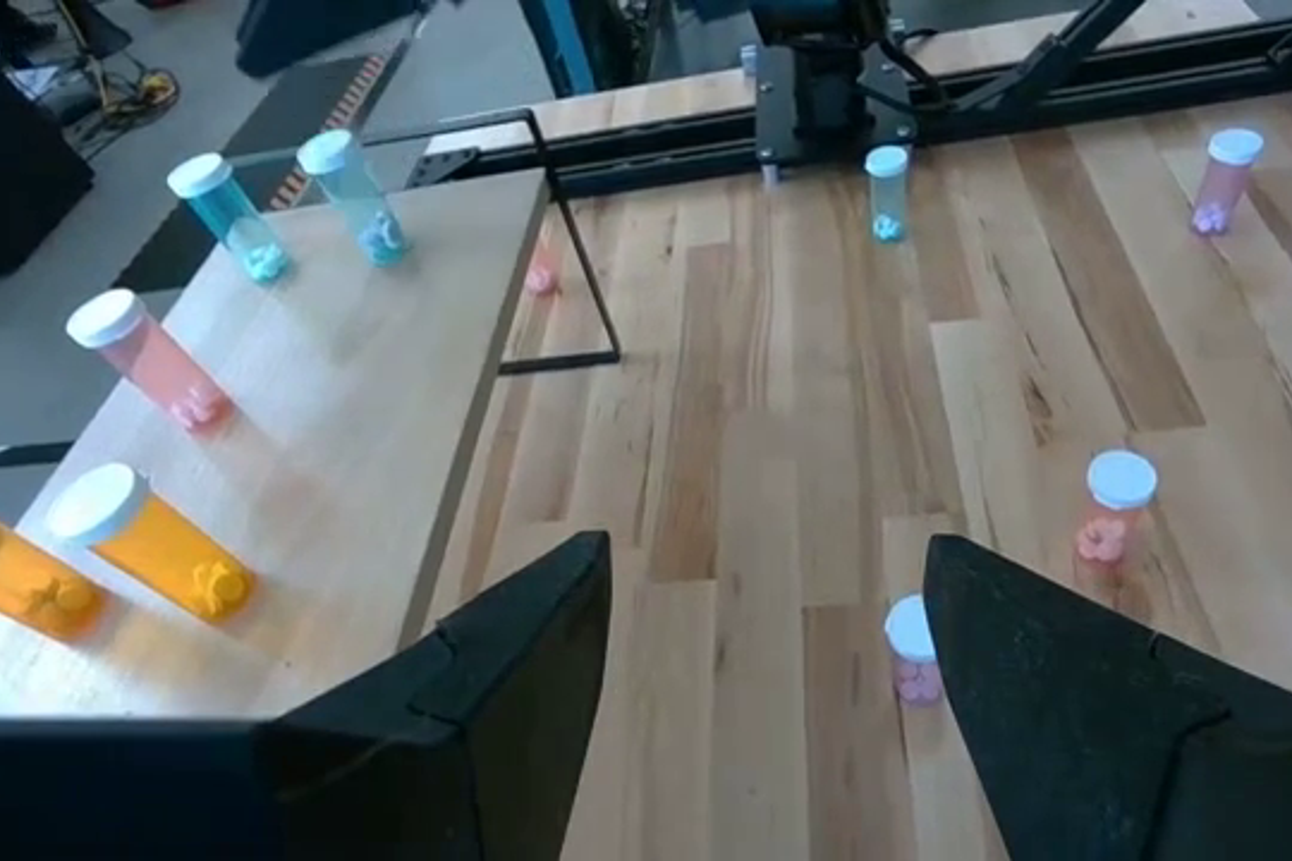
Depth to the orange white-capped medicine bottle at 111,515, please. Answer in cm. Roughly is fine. 23 cm
